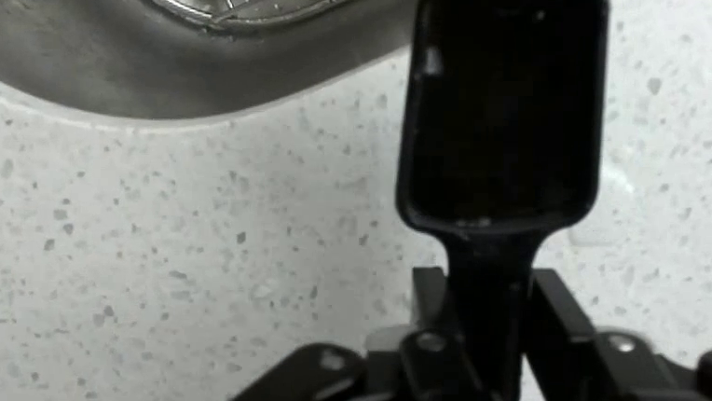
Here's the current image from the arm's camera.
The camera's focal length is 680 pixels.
the spot at <657, 336> vs the spot at <336, 377> farther: The spot at <657, 336>
camera-to-spot at <111, 174> distance: 19.3cm
deeper object, the spot at <460, 380> vs the spot at <706, 4>: The spot at <706, 4>
